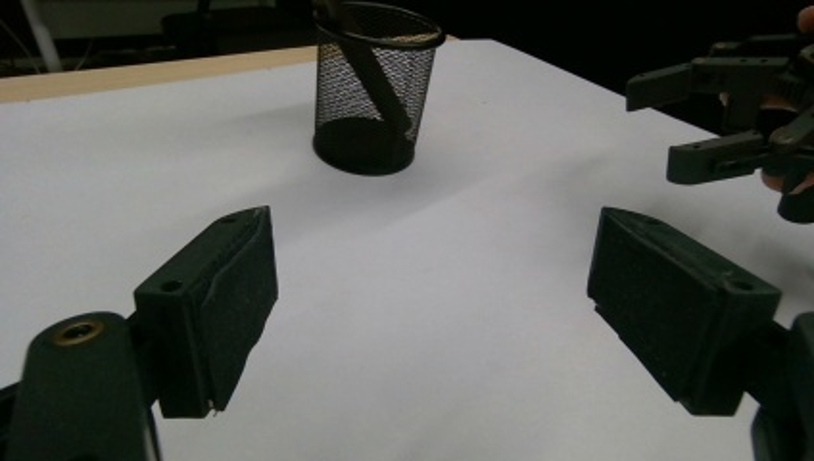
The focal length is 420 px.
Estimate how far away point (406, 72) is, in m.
0.269
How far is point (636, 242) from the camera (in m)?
0.087
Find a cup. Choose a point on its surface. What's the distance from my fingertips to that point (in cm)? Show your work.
Where the fingertips would meet: at (443, 238), depth ≈ 11.2 cm
Cup: at (377, 47), depth ≈ 24.9 cm
Ahead = object depth - fingertip depth = 24.9 - 11.2 = 13.7 cm
Right of the fingertips ≈ -2.7 cm
Down from the fingertips ≈ -11.2 cm
Distance = sqrt(ahead^2 + right^2 + down^2) = sqrt(13.7^2 + (-2.7)^2 + (-11.2)^2) = 17.9 cm
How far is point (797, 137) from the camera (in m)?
0.203
